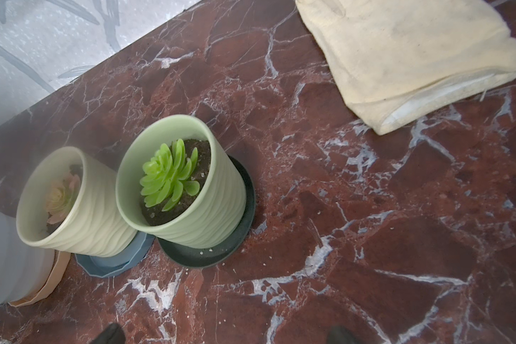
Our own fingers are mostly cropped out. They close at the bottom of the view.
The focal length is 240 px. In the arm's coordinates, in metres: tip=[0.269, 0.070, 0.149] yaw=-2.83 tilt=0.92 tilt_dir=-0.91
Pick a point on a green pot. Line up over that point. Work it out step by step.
Green pot: pixel (205, 211)
Where the gripper would land: (291, 315)
Offset right in the image ≈ -0.047 m
Offset up in the image ≈ 0.074 m
Image right, in the arm's axes = (cos(yaw), sin(yaw)) = (cos(-2.83), sin(-2.83)) = (-0.952, -0.307)
Image up, in the arm's axes = (-sin(yaw), cos(yaw)) = (0.307, -0.952)
Move = offset right × image right + offset up × image up = -0.047 × (-0.952, -0.307) + 0.074 × (0.307, -0.952) = (0.067, -0.056) m
New position = tip + move = (0.269, 0.070) + (0.067, -0.056) = (0.336, 0.014) m
Length of the move = √(0.067² + (-0.056)²) = 0.087 m
Lined up to begin with (within 0.02 m)? 0.087 ≥ 0.02, so no
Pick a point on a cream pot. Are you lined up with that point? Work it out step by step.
Cream pot: pixel (98, 222)
Where the gripper would land: (291, 315)
Offset right in the image ≈ -0.178 m
Offset up in the image ≈ 0.080 m
Image right, in the arm's axes = (cos(yaw), sin(yaw)) = (cos(-2.83), sin(-2.83)) = (-0.952, -0.307)
Image up, in the arm's axes = (-sin(yaw), cos(yaw)) = (0.307, -0.952)
Move = offset right × image right + offset up × image up = -0.178 × (-0.952, -0.307) + 0.080 × (0.307, -0.952) = (0.194, -0.022) m
New position = tip + move = (0.269, 0.070) + (0.194, -0.022) = (0.463, 0.048) m
Length of the move = √(0.194² + (-0.022)²) = 0.195 m
Lined up (within 0.02 m)? 0.195 ≥ 0.02, so no
